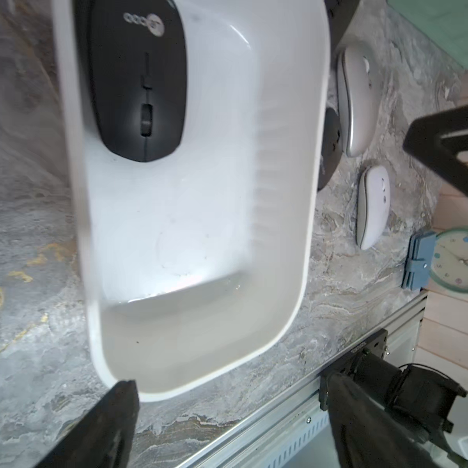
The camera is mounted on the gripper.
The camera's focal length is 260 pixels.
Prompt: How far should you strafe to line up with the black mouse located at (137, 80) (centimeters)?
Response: Best guess: 5.2 cm to the left.

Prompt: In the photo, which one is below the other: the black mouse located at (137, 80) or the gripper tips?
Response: The gripper tips appear below the black mouse located at (137, 80) in the photo.

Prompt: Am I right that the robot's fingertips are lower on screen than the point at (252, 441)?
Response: No.

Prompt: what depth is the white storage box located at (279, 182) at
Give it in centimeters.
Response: The white storage box located at (279, 182) sits about 22.2 cm away.

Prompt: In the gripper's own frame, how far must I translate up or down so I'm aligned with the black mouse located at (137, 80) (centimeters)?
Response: For the arm to point straight at the black mouse located at (137, 80), its up/down shift in the gripper's own frame is 9.6 cm up.

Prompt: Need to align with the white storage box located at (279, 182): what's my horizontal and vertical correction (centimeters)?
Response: It needs 4.0 cm to the right and 2.8 cm up.

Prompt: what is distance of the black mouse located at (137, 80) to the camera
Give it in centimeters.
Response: Around 14.4 cm.

